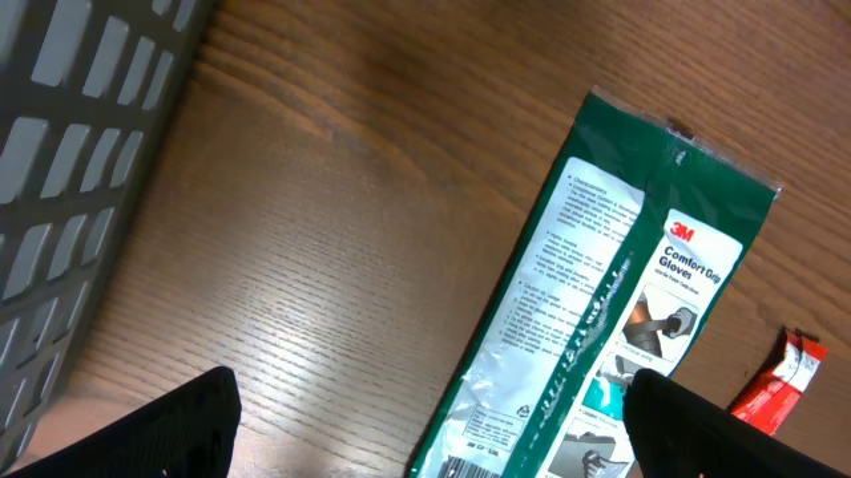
To line the gripper up with the packet near (648, 213), it needs to move 5.1 inches right.
The distance from the camera to the packet near (648, 213) is 10.0 inches.
